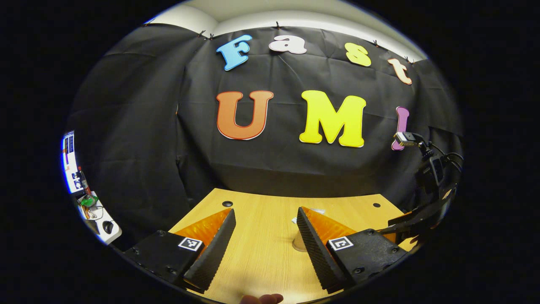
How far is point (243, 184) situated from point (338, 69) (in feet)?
2.806

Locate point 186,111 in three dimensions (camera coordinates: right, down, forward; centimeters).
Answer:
(-41.5, -23.9, 54.0)

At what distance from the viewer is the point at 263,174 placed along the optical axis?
2.009ft

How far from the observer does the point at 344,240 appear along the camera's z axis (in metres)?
0.062

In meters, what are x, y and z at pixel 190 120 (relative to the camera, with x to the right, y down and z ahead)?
(-0.385, -0.186, 0.553)

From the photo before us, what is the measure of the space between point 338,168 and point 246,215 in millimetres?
482

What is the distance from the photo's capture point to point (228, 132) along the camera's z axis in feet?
2.004

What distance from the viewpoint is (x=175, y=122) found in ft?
1.761

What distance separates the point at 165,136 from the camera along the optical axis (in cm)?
49.5

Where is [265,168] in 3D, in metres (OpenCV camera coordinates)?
(-0.017, 0.077, 0.615)

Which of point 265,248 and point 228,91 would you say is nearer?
point 265,248

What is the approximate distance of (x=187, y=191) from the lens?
627mm

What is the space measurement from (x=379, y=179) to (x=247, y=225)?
2.422 feet

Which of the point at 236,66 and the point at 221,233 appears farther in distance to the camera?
the point at 236,66

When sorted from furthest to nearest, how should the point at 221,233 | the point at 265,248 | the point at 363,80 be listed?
the point at 363,80
the point at 265,248
the point at 221,233

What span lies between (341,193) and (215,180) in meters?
0.670

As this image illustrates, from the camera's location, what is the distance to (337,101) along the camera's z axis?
548mm

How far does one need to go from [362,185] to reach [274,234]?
1.803ft

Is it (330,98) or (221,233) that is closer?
(221,233)

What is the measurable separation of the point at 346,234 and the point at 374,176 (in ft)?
2.379

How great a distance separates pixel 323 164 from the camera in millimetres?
596

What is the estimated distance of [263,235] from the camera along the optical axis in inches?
13.99

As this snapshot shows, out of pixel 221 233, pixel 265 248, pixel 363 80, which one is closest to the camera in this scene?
pixel 221 233
